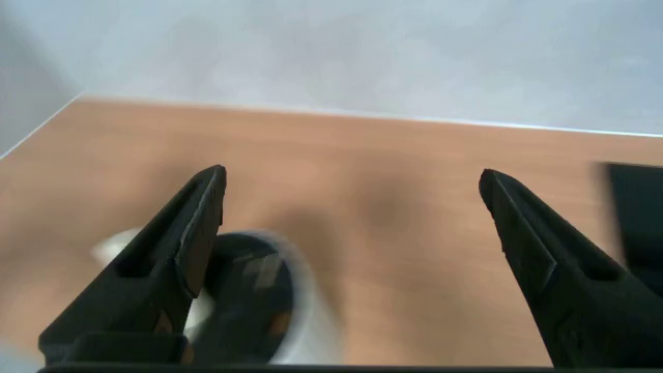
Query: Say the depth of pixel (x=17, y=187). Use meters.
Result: Approx. 0.867m.
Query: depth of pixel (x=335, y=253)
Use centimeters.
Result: Approx. 55.1cm.
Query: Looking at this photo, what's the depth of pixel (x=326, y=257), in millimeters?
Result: Approx. 549mm.
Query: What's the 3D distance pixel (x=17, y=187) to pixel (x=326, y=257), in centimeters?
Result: Approx. 86.8cm.
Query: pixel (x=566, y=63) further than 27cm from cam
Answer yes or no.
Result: Yes.
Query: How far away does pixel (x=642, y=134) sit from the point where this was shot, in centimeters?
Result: Approx. 55.8cm.
